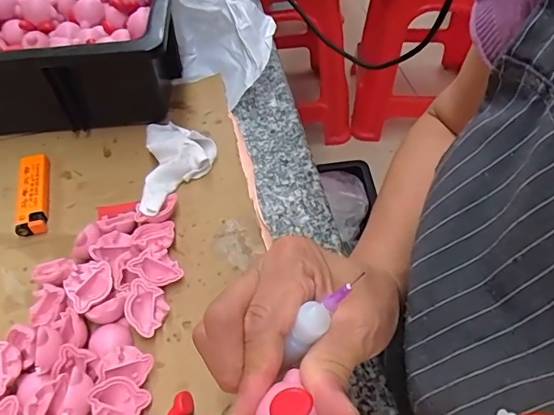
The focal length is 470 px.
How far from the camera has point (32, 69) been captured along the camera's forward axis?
369 mm

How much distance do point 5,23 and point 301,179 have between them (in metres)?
0.345

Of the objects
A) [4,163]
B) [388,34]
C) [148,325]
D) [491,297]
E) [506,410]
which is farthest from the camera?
[388,34]

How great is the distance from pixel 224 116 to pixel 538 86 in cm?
30.5

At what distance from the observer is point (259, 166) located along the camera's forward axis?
0.420 metres

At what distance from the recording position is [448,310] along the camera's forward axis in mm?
229

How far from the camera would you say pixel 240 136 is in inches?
17.46

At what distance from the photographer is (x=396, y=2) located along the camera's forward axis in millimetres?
1288

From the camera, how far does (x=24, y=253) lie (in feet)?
1.189

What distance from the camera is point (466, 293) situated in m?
0.226

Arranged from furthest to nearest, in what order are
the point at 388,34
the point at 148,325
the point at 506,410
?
1. the point at 388,34
2. the point at 148,325
3. the point at 506,410

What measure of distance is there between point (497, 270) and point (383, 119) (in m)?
1.304

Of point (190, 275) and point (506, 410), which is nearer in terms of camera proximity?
point (506, 410)

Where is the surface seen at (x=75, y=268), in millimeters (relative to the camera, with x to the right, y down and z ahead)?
(-144, 44, 330)

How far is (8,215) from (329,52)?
1157 millimetres

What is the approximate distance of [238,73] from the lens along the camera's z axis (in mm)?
476

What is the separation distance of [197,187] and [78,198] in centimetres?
10.3

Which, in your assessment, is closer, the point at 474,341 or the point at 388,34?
the point at 474,341

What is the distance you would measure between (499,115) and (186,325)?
0.232m

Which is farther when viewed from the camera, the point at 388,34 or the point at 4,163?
the point at 388,34

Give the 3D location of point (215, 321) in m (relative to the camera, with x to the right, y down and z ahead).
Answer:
(-0.027, 0.050, 0.206)

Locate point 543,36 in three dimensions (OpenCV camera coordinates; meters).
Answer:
(0.118, -0.076, 0.210)

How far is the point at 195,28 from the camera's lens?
0.498 metres
